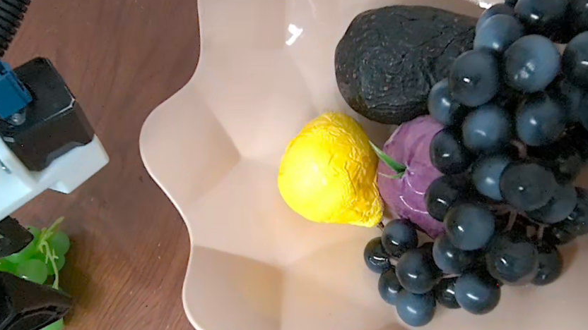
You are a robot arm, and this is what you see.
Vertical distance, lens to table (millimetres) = 275
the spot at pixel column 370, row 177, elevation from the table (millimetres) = 39
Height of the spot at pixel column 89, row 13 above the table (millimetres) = 0
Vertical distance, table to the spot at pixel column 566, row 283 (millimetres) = 48
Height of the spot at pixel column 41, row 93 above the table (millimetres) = 132
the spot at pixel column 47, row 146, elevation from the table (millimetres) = 125
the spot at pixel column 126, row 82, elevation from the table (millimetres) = 0
